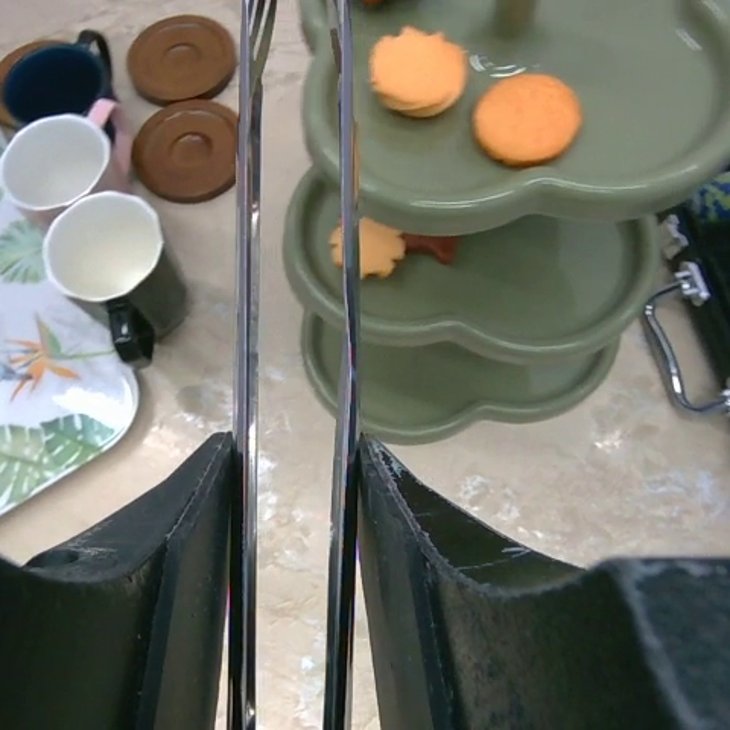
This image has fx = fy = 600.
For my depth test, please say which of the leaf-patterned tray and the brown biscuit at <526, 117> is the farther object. The leaf-patterned tray is the more distant one.
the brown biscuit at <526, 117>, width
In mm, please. 43 millimeters, roughly.
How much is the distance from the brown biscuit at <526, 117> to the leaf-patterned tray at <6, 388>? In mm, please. I'd say 433 millimeters.
